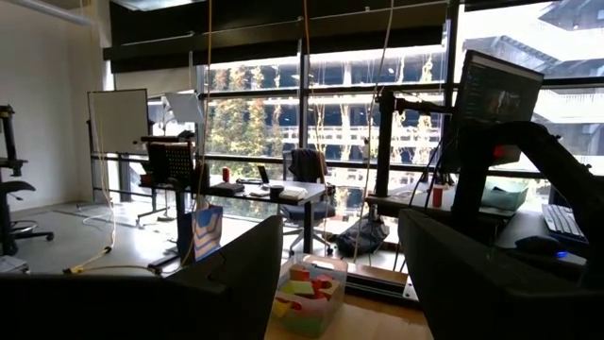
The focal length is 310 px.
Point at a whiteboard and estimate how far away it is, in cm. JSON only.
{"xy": [116, 107], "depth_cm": 357.3}
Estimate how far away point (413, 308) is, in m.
0.685
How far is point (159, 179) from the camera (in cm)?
257.3
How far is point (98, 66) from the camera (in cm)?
439.0
